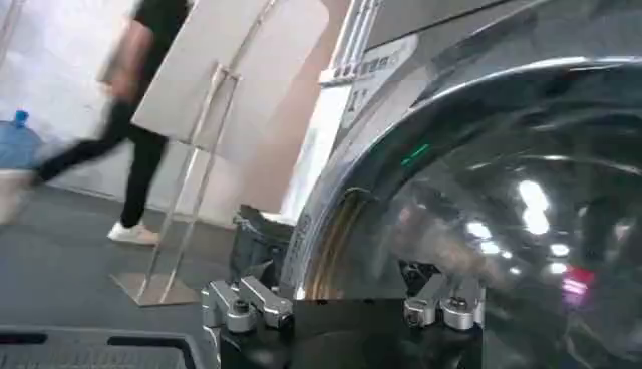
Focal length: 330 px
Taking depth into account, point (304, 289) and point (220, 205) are 2807mm apart.
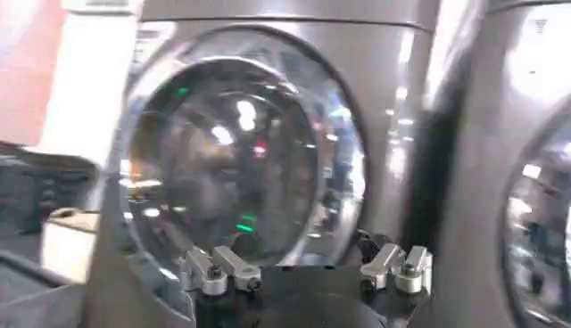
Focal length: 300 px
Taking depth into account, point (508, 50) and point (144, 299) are 820mm apart.
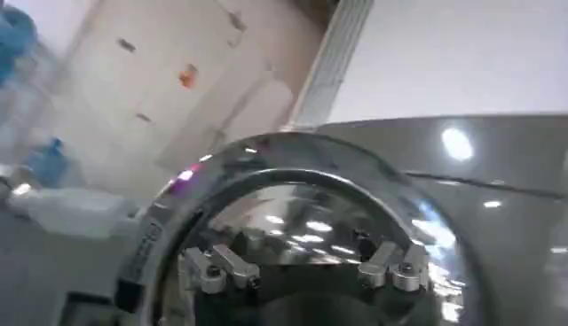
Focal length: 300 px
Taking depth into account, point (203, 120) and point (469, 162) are 1449mm apart.
